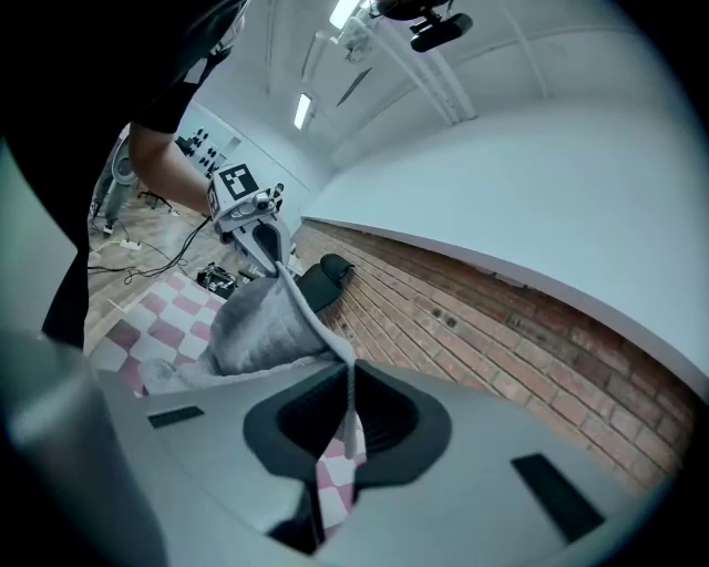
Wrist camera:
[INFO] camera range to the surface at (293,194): 375.6 centimetres
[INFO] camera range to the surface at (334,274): 110.7 centimetres
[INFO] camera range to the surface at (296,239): 336.7 centimetres
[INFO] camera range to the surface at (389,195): 112.6 centimetres
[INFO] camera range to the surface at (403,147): 152.8 centimetres
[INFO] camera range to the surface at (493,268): 46.9 centimetres
